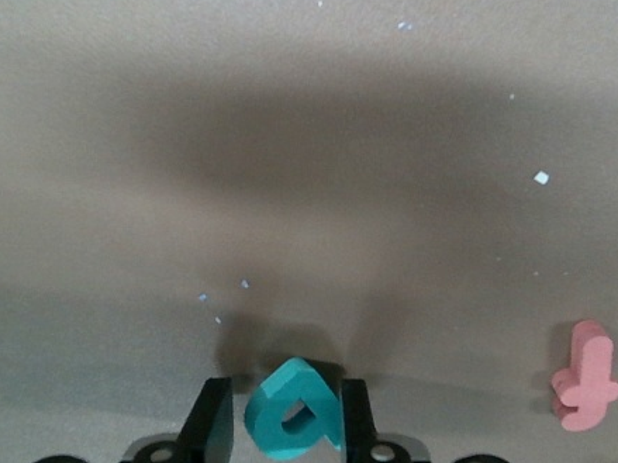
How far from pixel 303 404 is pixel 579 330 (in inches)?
3.25

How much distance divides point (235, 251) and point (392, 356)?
5.6 centimetres

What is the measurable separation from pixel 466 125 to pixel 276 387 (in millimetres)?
86

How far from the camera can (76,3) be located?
121mm

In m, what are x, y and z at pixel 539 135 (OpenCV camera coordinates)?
(0.058, -0.024, 0.135)

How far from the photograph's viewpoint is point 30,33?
123mm

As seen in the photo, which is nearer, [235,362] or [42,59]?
[42,59]

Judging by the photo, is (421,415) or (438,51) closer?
(438,51)

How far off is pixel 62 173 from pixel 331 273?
74 mm

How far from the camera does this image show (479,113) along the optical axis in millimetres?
132

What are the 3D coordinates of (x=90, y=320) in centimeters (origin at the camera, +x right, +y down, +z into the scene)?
(-6.1, 2.5, 15.4)

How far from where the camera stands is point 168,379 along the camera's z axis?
6.42 inches

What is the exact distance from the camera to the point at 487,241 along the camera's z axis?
0.146 meters

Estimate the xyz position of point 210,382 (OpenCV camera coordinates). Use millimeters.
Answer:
(-28, 43, 159)

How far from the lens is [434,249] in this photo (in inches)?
5.80

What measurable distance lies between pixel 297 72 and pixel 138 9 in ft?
0.127

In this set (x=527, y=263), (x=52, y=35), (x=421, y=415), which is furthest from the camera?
(x=421, y=415)

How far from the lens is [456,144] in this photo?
136mm

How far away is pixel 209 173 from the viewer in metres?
0.138

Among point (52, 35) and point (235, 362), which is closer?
point (52, 35)

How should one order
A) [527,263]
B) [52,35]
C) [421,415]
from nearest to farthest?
1. [52,35]
2. [527,263]
3. [421,415]

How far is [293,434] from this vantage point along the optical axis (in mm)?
157

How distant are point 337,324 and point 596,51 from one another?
0.097 m
